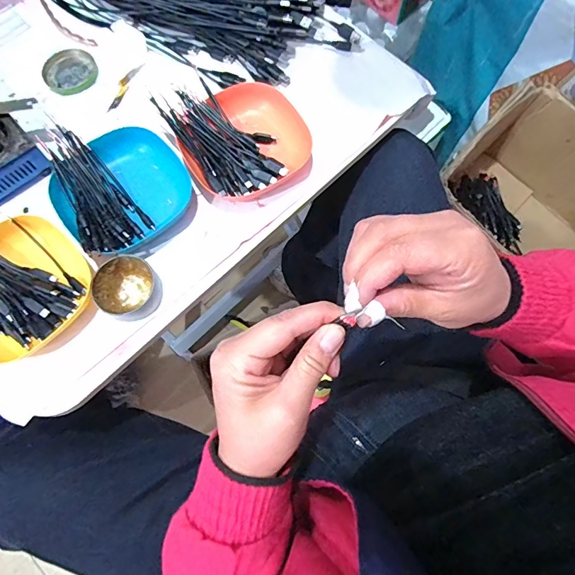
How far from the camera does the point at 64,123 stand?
0.498 meters

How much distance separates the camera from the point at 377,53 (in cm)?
51.7

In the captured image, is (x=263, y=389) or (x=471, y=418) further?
(x=471, y=418)

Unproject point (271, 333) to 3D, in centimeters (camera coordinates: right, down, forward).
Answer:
(-0.9, 2.7, 23.5)

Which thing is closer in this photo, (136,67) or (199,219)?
(199,219)

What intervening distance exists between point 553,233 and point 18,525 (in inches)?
35.98

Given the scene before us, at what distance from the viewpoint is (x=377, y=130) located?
48.5cm

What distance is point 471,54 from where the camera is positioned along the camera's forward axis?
0.724 meters

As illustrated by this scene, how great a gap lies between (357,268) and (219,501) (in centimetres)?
16.6

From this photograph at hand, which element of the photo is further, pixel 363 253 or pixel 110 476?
pixel 110 476

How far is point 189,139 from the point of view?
45.1cm

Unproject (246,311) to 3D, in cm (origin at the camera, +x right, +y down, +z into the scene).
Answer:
(-9.8, 5.6, 95.6)

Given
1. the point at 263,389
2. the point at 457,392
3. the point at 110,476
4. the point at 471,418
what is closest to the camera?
the point at 263,389

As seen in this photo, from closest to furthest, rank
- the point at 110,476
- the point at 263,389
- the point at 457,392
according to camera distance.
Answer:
1. the point at 263,389
2. the point at 457,392
3. the point at 110,476

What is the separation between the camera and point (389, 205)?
1.672 ft

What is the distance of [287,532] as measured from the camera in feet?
0.930

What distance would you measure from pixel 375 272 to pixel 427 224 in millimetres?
46

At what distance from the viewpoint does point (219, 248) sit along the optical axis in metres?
0.441

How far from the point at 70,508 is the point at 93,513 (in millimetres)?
23

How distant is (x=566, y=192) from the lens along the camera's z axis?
71.7 cm

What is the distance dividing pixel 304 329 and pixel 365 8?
0.974 m

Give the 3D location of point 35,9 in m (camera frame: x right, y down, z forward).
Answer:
(-0.348, -0.383, 0.554)

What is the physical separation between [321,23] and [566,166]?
48.5cm
